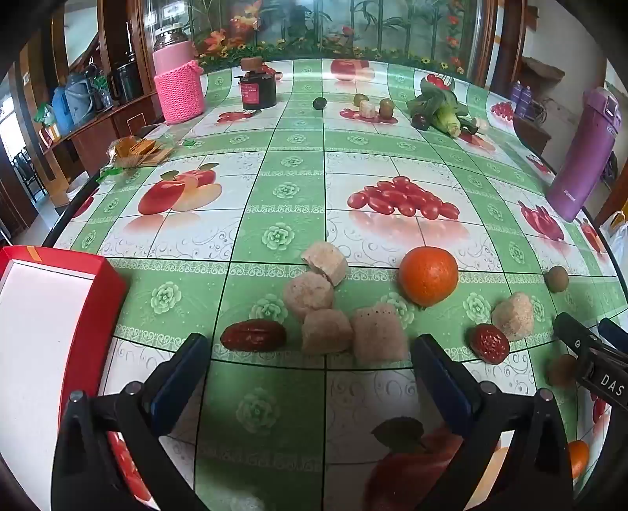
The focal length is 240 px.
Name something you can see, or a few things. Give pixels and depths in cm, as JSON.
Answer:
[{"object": "red date", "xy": [253, 335], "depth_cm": 10.3}]

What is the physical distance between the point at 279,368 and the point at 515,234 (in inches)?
8.90

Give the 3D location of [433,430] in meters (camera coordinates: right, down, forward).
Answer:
(0.057, 0.077, 0.083)

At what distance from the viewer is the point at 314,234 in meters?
0.15

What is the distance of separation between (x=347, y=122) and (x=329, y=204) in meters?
0.18

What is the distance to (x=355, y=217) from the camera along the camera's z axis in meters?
0.16

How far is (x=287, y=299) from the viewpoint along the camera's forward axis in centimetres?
11.5

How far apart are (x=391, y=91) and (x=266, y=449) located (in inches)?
21.91

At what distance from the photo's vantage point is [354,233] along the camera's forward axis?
15.5cm

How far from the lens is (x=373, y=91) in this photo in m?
0.38

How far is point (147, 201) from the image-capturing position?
7.20 inches

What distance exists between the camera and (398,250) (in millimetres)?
147

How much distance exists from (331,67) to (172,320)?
1.677 ft

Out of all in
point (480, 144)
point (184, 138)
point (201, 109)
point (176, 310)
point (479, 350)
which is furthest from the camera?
point (201, 109)

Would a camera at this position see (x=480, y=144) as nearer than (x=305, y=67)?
Yes

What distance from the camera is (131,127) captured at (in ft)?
2.87

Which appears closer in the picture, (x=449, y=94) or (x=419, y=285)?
(x=419, y=285)

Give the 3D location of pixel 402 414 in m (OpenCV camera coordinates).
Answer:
(0.042, 0.068, 0.090)
